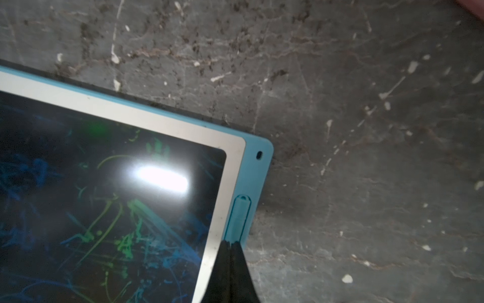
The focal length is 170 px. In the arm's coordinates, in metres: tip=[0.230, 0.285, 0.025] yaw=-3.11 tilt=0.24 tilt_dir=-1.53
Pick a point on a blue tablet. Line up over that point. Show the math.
Blue tablet: pixel (130, 183)
Spot straight below the gripper: (236, 234)
Error right in the image ≈ -0.062 m
Error up in the image ≈ 0.031 m
Image right, in the arm's axes = (cos(yaw), sin(yaw)) = (cos(-3.11), sin(-3.11)) = (-1.000, -0.032)
Image up, in the arm's axes = (-sin(yaw), cos(yaw)) = (0.032, -1.000)
Move = error right × image right + error up × image up = -0.062 × (-1.000, -0.032) + 0.031 × (0.032, -1.000) = (0.063, -0.029) m
New position = tip + move = (0.230, 0.285) + (0.063, -0.029) = (0.293, 0.256) m
Length of the move = √(0.063² + (-0.029)²) = 0.069 m
Lined up before moving (within 0.02 m)? 0.069 ≥ 0.02, so no
